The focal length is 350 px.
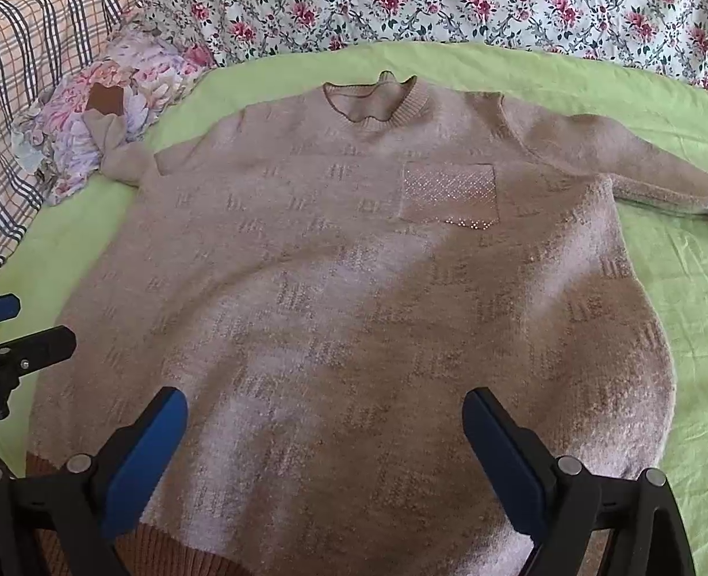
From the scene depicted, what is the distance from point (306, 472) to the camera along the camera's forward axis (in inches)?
6.17

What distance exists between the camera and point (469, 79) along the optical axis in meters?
0.415

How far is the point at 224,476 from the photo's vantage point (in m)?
0.159

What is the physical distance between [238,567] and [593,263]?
27.5 centimetres

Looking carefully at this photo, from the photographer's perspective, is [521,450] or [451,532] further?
[451,532]

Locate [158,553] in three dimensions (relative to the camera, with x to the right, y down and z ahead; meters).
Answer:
(-0.103, 0.146, 0.130)

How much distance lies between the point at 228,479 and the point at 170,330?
0.386 feet

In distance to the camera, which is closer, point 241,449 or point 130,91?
point 241,449

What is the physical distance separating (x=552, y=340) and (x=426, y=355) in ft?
0.235

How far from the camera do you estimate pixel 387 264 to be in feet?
0.796

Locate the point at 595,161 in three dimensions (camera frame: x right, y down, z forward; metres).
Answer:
(0.252, -0.128, 0.286)

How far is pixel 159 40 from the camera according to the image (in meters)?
0.556

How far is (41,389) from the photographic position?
208 mm

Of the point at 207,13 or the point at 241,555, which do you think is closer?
the point at 241,555

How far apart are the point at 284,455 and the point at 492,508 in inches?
4.10

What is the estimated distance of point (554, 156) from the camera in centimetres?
30.3

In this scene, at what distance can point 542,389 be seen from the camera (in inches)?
5.92

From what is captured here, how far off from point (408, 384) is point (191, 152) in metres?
0.438

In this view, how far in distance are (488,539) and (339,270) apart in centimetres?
18.6

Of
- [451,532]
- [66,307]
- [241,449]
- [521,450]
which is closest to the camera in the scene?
[521,450]

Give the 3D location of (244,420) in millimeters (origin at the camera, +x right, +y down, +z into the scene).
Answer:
(-59, 73, 178)

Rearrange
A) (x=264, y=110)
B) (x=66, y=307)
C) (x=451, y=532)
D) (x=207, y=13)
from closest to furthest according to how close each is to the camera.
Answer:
(x=451, y=532)
(x=66, y=307)
(x=264, y=110)
(x=207, y=13)

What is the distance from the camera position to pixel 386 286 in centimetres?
23.4
